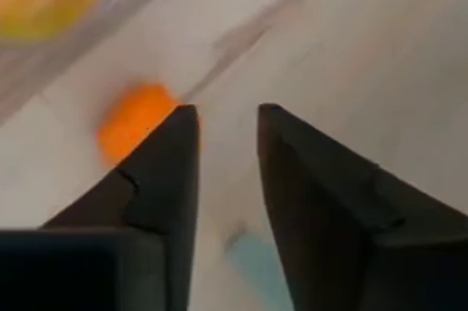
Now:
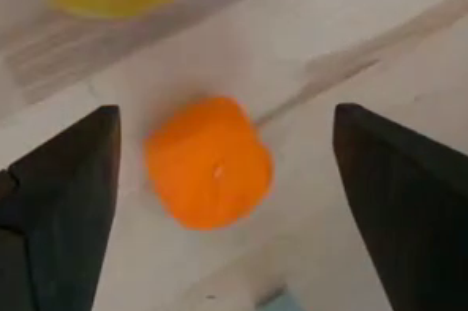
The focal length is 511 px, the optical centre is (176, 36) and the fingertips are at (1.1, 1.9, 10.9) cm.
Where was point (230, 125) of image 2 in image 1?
[159, 105]
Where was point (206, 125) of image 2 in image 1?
[140, 109]
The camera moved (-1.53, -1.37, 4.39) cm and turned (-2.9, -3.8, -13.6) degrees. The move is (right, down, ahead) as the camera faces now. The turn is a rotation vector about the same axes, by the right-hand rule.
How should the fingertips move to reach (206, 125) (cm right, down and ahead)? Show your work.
Same point in image 1: (140, 109)
Lens distortion: small
Without the rotation = (140, 109) rotated by (2.9, 3.8, 13.6) degrees = (161, 76)
Disparity in y = 76 - 125 = -49 px
Pixels from centre = 76 - 36 = 40 px
Depth = (focal length * move down - pixels from centre * move ahead) / disparity = (511 * (-1.37) - 40 * 4.39) / (-49) = (-700.07 - 175.6) / (-49) = -875.67 / (-49) = 17.9 cm
Right of the camera = (x - centre x) * depth / focal length = (206 - 176) * 17.9 / 511 = 1.1 cm
Down from the camera = (y - centre y) * depth / focal length = (125 - 36) * 17.9 / 511 = 3.1 cm
Offset = (right, down, depth) - fingertips = (1.1, 3.1, 17.9) - (1.1, 1.9, 10.9) = (0.0, 1.2, 7.0) cm
Would closing now pinch that exact spot? no
